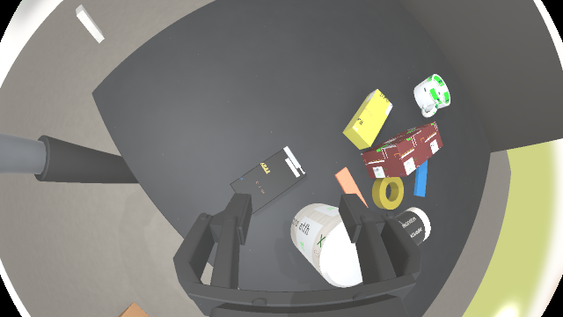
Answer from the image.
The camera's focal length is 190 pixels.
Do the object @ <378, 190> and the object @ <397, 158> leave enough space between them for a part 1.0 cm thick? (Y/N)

N

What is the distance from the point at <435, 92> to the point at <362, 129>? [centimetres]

20.9 cm

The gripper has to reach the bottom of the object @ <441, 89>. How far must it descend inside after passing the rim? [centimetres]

5.7 cm

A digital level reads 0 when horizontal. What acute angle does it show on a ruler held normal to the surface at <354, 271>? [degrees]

90°

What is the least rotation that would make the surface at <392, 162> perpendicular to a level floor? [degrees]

0°

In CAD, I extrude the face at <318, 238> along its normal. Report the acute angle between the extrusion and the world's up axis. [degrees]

90°

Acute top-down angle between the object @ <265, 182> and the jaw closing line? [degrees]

35°

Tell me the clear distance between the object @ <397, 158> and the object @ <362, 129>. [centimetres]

0.6 cm

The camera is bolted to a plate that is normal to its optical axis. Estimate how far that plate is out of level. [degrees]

13°

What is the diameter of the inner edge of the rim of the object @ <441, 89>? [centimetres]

6.5 cm

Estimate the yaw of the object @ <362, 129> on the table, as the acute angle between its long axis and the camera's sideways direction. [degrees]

51°

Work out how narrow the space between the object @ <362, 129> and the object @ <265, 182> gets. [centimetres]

9.0 cm

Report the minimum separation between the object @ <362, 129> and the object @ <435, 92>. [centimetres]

9.9 cm

